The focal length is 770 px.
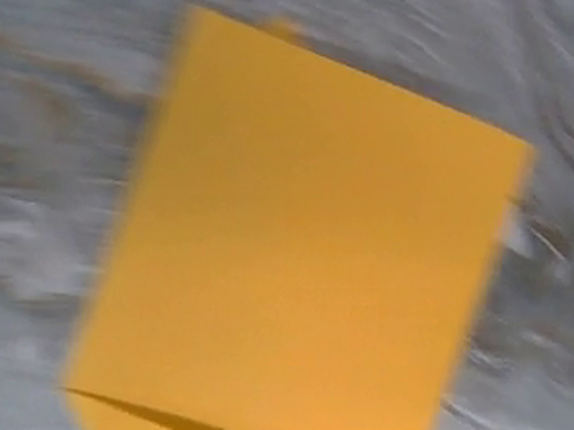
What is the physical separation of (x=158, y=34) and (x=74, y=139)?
1.31 inches

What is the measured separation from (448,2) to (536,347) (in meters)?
0.11

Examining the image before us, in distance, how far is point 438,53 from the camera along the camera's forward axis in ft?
0.73

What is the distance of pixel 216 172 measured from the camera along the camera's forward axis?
188 mm

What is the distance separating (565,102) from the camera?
0.24 m

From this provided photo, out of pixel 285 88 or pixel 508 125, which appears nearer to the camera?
pixel 285 88

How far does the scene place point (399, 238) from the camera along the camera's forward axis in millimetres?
195

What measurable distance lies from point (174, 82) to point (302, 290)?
0.196 feet

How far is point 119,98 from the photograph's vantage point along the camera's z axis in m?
0.18

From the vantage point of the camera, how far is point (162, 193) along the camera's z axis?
185mm

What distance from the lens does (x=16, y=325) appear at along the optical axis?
0.17 m

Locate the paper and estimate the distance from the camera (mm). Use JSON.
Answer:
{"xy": [288, 374], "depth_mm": 186}

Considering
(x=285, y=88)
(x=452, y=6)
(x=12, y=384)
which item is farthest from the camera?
(x=452, y=6)

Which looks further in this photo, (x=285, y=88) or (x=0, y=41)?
(x=285, y=88)

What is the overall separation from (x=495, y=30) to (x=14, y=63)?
13.8 cm

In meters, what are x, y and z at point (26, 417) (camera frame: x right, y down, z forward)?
(-0.061, 0.047, 0.171)

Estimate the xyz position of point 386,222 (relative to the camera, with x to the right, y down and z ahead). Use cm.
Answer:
(2.4, 0.2, 19.4)

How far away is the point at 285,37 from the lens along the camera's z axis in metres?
0.20
